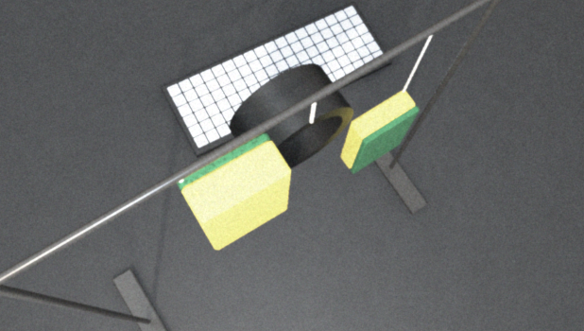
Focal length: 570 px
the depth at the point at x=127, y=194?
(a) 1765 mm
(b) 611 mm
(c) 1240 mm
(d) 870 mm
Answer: d
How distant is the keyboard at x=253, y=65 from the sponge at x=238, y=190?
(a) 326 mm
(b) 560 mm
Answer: b
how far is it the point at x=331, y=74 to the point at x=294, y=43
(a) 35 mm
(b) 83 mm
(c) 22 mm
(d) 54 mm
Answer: b
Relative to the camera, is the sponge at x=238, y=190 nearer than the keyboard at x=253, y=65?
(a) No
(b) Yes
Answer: b
